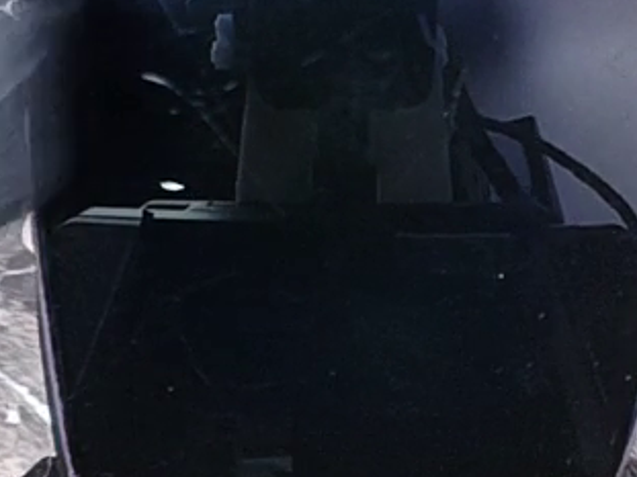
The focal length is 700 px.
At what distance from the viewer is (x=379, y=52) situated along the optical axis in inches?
2.65

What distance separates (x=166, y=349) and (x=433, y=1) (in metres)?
0.048

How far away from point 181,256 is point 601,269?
47 mm

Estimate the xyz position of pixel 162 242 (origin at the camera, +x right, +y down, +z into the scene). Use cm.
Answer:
(-1.7, 0.1, 7.4)

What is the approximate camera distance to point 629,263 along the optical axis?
0.075 metres

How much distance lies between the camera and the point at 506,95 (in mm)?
69

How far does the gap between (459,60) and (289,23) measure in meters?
0.017

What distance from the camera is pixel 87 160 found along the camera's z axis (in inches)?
2.73

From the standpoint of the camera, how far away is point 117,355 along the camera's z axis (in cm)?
7.9

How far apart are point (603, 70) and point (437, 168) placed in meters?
0.021

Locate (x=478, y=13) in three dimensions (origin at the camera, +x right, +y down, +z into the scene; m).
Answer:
(0.016, -0.022, 0.066)

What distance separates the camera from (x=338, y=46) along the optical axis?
0.067m

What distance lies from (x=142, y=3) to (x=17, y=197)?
0.074ft

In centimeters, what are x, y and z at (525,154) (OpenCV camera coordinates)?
(2.2, -0.8, 7.1)

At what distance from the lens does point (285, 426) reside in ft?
0.271

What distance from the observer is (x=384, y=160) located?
0.234 feet

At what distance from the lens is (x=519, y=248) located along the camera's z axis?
0.074m

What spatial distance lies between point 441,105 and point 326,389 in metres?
0.035
